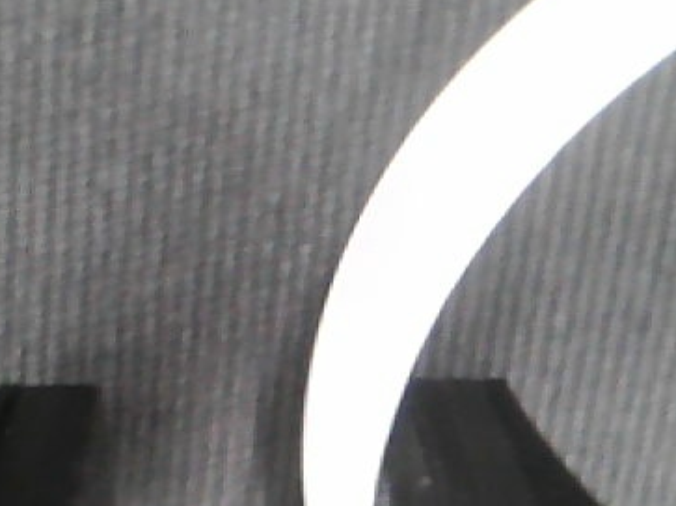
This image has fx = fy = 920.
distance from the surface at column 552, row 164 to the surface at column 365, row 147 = 2.4cm
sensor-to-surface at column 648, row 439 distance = 13.0cm
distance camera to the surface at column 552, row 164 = 11.9cm
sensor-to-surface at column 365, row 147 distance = 11.3cm
